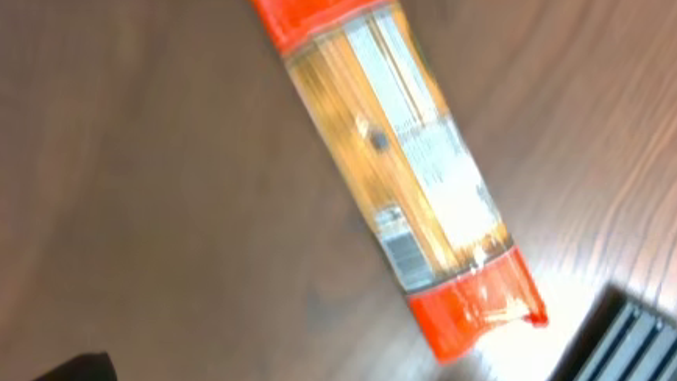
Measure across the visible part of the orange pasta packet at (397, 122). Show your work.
Real size ≈ 8.2 cm
Endpoints: (334, 157), (443, 98)
Apparent size = sqrt((443 - 334)^2 + (157 - 98)^2) = 124 px
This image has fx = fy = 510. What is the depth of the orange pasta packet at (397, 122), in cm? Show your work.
Depth = focal length * real size / apparent size = 510 * 8.2 / 124 = 33.7 cm
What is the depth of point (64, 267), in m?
0.375
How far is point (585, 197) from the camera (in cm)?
37.0
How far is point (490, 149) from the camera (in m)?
0.364
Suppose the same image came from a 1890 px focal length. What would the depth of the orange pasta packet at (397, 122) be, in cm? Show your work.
Depth = focal length * real size / apparent size = 1890 * 8.2 / 124 = 125.0 cm
